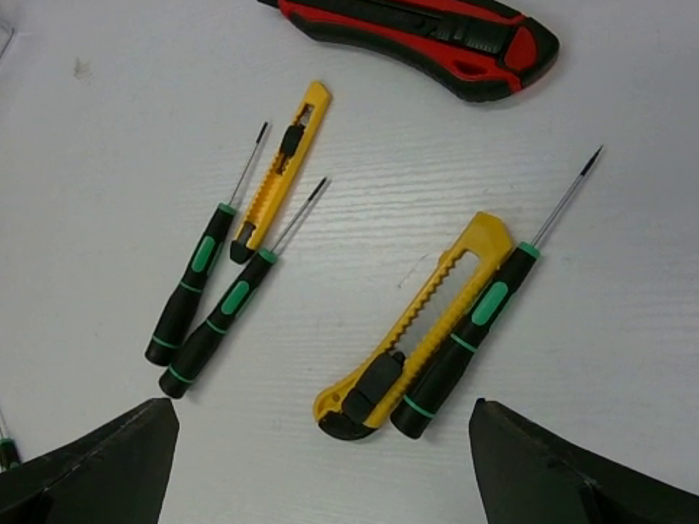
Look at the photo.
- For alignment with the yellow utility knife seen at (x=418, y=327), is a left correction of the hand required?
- no
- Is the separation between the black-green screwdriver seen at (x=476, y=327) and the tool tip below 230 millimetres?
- yes
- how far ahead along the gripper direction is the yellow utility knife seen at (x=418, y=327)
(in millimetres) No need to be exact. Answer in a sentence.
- In the gripper's forward direction, the gap from the tips to the yellow utility knife seen at (x=418, y=327) measures 94 millimetres.
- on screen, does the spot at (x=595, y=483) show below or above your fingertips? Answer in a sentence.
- The spot at (x=595, y=483) appears below the fingertips in the shot.
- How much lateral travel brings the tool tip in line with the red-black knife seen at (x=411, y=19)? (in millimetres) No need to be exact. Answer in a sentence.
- Measured sideways from the fingers, the position of the red-black knife seen at (x=411, y=19) is 40 millimetres to the right.
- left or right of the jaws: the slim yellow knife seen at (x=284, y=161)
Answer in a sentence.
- To reach the slim yellow knife seen at (x=284, y=161), the hand has to go left.
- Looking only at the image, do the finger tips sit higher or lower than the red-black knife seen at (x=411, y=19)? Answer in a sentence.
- The finger tips are lower in the image.
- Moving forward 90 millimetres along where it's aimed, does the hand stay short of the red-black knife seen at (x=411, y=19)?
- yes
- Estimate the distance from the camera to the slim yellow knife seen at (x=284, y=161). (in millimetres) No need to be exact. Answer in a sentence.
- The depth of the slim yellow knife seen at (x=284, y=161) is 298 millimetres.
